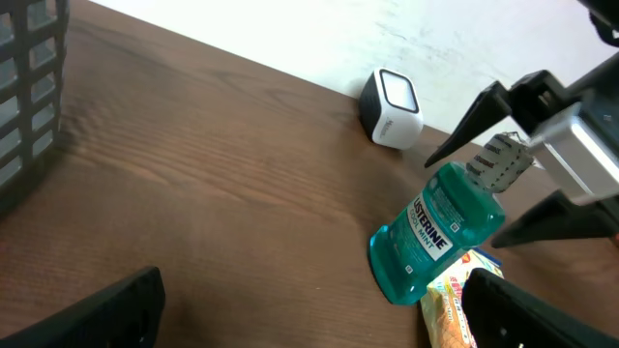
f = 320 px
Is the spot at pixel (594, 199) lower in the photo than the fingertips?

no

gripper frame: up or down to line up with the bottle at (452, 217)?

down

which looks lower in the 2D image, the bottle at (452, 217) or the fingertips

the fingertips

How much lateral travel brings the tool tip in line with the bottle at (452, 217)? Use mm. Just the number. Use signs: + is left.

-109

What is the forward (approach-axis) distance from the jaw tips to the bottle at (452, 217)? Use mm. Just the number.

133

